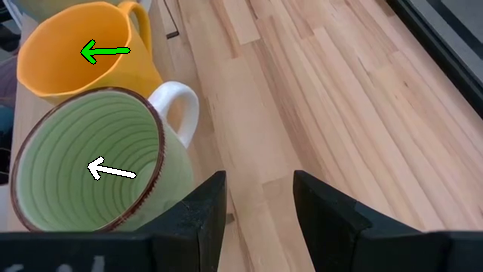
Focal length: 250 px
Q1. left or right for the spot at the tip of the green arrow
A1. Left.

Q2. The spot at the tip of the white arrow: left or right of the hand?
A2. Left.

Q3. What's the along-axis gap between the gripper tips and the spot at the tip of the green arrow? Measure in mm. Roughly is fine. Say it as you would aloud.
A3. One hundred thirty millimetres.

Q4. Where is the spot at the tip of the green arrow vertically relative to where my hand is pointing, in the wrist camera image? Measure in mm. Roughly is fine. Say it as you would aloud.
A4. Fifty-one millimetres up.

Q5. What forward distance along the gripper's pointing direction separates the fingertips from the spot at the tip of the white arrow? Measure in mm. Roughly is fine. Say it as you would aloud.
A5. Fifty-eight millimetres.

